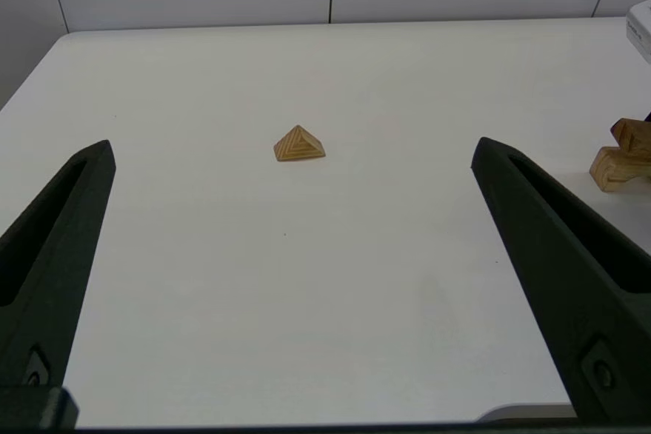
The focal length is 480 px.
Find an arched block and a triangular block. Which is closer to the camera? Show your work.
Arched block: at (637, 172), depth ≈ 40.1 cm
Triangular block: at (300, 145), depth ≈ 46.0 cm
Comparison: 40.1 < 46.0
Closer: arched block
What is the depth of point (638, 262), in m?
0.080
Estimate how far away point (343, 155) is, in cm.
46.7
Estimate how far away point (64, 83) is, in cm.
59.0
